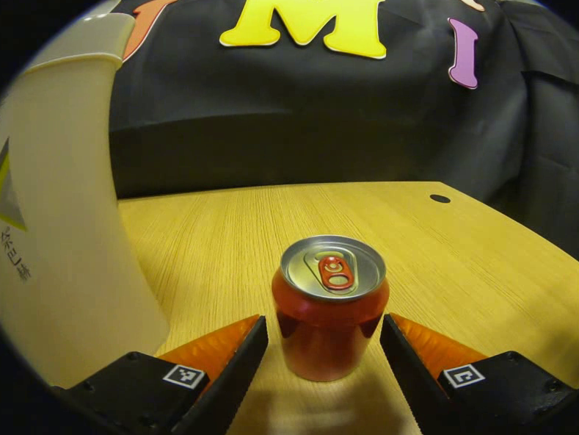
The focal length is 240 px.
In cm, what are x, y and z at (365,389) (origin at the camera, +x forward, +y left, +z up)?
(11.9, -4.8, -14.0)

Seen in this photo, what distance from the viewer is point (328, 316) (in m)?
0.091

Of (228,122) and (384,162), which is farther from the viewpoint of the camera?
(384,162)

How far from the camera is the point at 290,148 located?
469mm

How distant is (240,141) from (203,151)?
76 mm

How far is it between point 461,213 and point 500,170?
16.35 inches

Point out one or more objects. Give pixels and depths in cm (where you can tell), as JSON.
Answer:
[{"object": "wooden table", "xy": [484, 264], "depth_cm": 24.2}, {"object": "white garbage bin", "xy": [59, 250]}, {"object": "red pop can", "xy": [330, 308], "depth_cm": 9.1}]

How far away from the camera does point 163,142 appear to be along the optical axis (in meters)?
0.396

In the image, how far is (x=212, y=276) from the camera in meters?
0.253

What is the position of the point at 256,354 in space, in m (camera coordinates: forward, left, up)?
(0.113, 0.023, -0.088)

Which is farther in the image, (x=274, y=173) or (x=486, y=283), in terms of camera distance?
(x=274, y=173)

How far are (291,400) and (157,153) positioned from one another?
0.488 meters

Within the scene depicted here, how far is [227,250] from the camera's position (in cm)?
29.9

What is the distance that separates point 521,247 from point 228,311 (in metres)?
0.482

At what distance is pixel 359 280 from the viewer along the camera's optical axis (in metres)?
0.099

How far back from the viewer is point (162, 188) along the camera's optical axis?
462mm

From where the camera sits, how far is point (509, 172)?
1.705 ft

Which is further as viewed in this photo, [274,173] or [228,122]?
[274,173]
